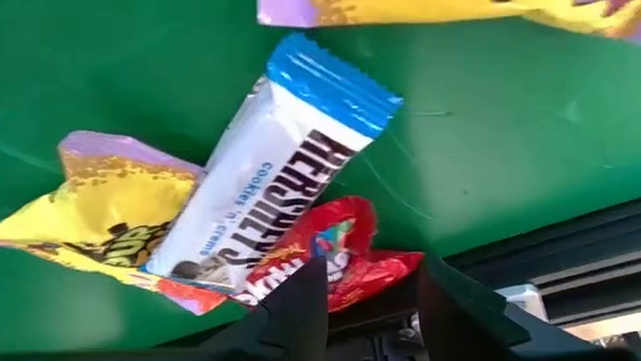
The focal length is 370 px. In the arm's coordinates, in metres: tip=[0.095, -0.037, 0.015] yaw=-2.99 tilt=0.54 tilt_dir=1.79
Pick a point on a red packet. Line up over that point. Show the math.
Red packet: pixel (346, 253)
Where the gripper would land: (370, 217)
Offset right in the image ≈ -0.008 m
Offset up in the image ≈ -0.013 m
Image right, in the arm's axes = (cos(yaw), sin(yaw)) = (cos(-2.99), sin(-2.99)) = (-0.989, -0.151)
Image up, in the arm's axes = (-sin(yaw), cos(yaw)) = (0.151, -0.989)
Move = offset right × image right + offset up × image up = -0.008 × (-0.989, -0.151) + (-0.013) × (0.151, -0.989) = (0.006, 0.014) m
Goal = tip + move = (0.095, -0.037) + (0.006, 0.014) = (0.101, -0.023) m
Distance to move = √(0.006² + 0.014²) = 0.015 m
Lined up before the move (within 0.02 m)? 0.015 < 0.02, so yes
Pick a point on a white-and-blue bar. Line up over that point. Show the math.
White-and-blue bar: pixel (272, 161)
Where the gripper would land: (370, 217)
Offset right in the image ≈ -0.026 m
Offset up in the image ≈ 0.033 m
Image right, in the arm's axes = (cos(yaw), sin(yaw)) = (cos(-2.99), sin(-2.99)) = (-0.989, -0.151)
Image up, in the arm's axes = (-sin(yaw), cos(yaw)) = (0.151, -0.989)
Move = offset right × image right + offset up × image up = -0.026 × (-0.989, -0.151) + 0.033 × (0.151, -0.989) = (0.031, -0.029) m
Goal = tip + move = (0.095, -0.037) + (0.031, -0.029) = (0.126, -0.066) m
Distance to move = √(0.031² + (-0.029)²) = 0.042 m
Lined up before the move (within 0.02 m)? 0.042 ≥ 0.02, so no
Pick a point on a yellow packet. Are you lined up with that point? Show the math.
Yellow packet: pixel (106, 213)
Where the gripper would land: (370, 217)
Offset right in the image ≈ -0.072 m
Offset up in the image ≈ 0.019 m
Image right, in the arm's axes = (cos(yaw), sin(yaw)) = (cos(-2.99), sin(-2.99)) = (-0.989, -0.151)
Image up, in the arm's axes = (-sin(yaw), cos(yaw)) = (0.151, -0.989)
Move = offset right × image right + offset up × image up = -0.072 × (-0.989, -0.151) + 0.019 × (0.151, -0.989) = (0.074, -0.008) m
Goal = tip + move = (0.095, -0.037) + (0.074, -0.008) = (0.169, -0.045) m
Distance to move = √(0.074² + (-0.008)²) = 0.074 m
Lined up (within 0.02 m)? 0.074 ≥ 0.02, so no
